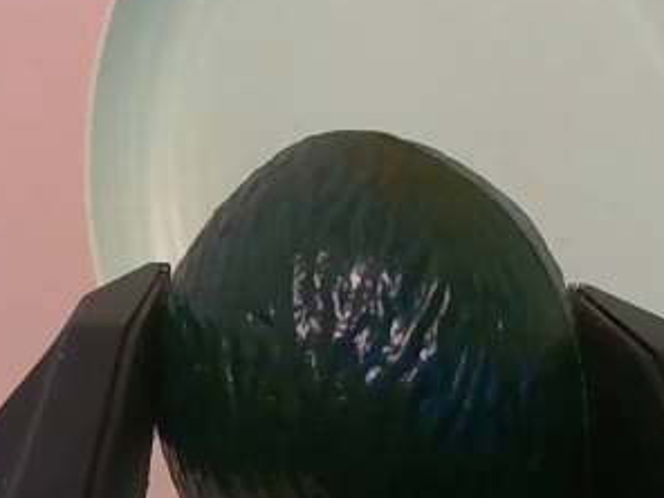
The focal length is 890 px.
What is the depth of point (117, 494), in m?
0.091
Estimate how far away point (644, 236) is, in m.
0.185
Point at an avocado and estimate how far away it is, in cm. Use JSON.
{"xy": [375, 411], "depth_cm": 9.5}
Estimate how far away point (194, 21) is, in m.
0.247
